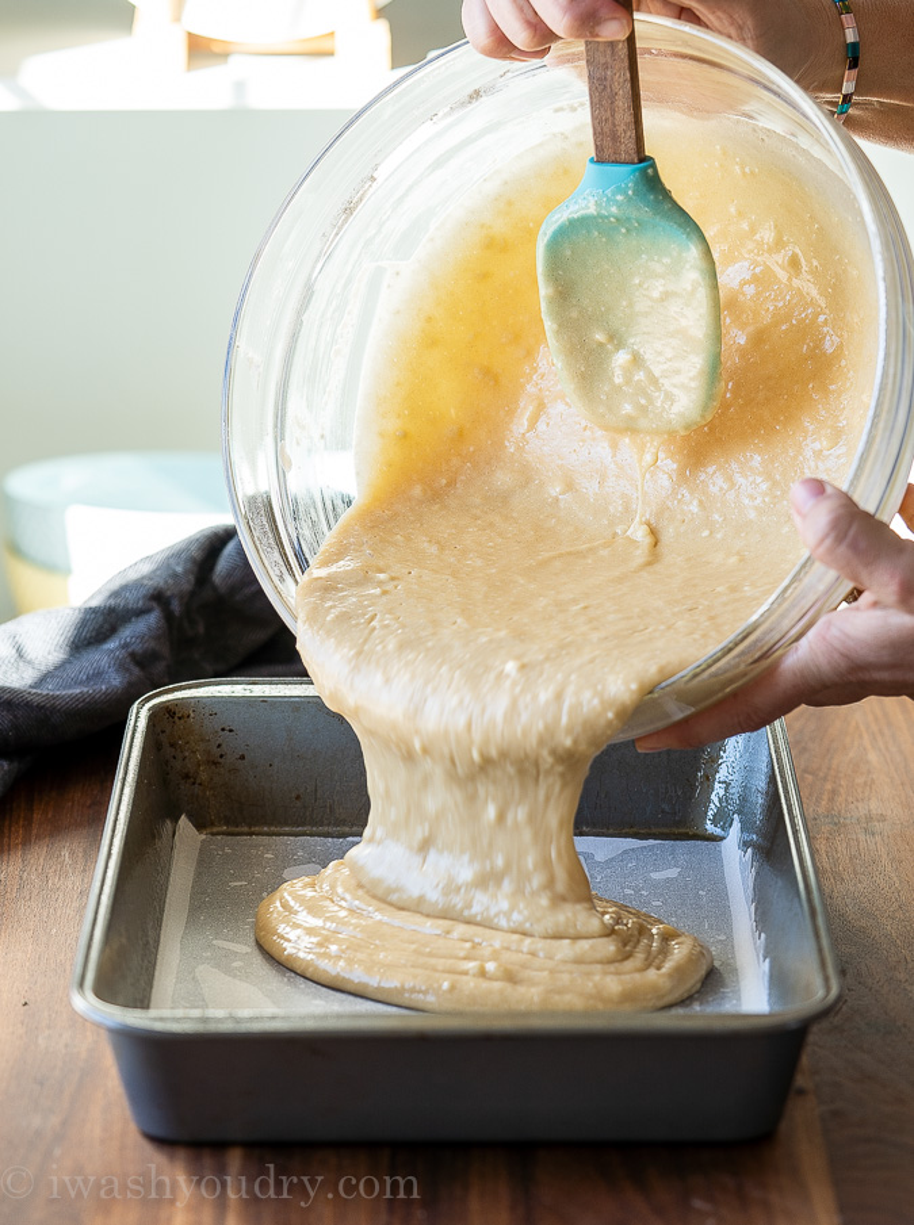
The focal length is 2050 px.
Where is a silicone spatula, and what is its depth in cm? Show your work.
Position in the image: (630, 276)
Opposite edges: (626, 0), (650, 431)
Apparent size = √((650 − 626)² + (431 − 0)²) = 432 px
Actual size ≈ 13.2 cm
Depth = focal length × actual size / apparent size = 2050 × 13.2 / 432 = 62.6 cm
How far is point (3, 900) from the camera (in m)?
0.65
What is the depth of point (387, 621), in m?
0.62
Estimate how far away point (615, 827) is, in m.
0.70
